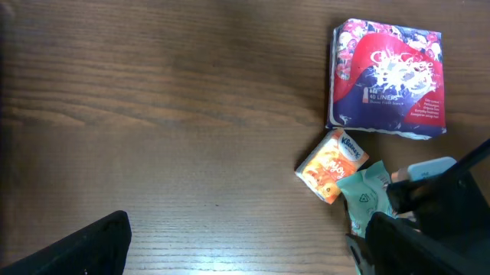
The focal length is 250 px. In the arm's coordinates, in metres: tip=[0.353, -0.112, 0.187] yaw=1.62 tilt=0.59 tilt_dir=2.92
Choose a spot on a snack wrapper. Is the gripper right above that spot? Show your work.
Snack wrapper: at (338, 156)
Where the gripper would land: (215, 185)
Offset right in the image: about 0.138 m
Offset up in the image: about 0.034 m
Image right, in the arm's axes = (cos(yaw), sin(yaw)) = (cos(1.62), sin(1.62)) = (-0.049, 0.999)
Image up, in the arm's axes = (-sin(yaw), cos(yaw)) = (-0.999, -0.049)
Move = offset right * image right + offset up * image up = 0.138 * (-0.049, 0.999) + 0.034 * (-0.999, -0.049) = (-0.041, 0.136) m
Goal = tip + move = (0.353, -0.112) + (-0.041, 0.136) = (0.312, 0.024) m
Distance to move = sqrt((-0.041)^2 + 0.136^2) = 0.142 m
Lined up (within 0.02 m)? 0.142 >= 0.02, so no
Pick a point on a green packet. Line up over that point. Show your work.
Green packet: at (361, 186)
Where the gripper would land: (215, 185)
Offset right in the image: about 0.161 m
Offset up in the image: about 0.001 m
Image right, in the arm's axes = (cos(yaw), sin(yaw)) = (cos(1.62), sin(1.62)) = (-0.049, 0.999)
Image up, in the arm's axes = (-sin(yaw), cos(yaw)) = (-0.999, -0.049)
Move = offset right * image right + offset up * image up = 0.161 * (-0.049, 0.999) + 0.001 * (-0.999, -0.049) = (-0.009, 0.161) m
Goal = tip + move = (0.353, -0.112) + (-0.009, 0.161) = (0.344, 0.049) m
Distance to move = sqrt((-0.009)^2 + 0.161^2) = 0.161 m
Lined up to begin with (within 0.02 m)? 0.161 >= 0.02, so no
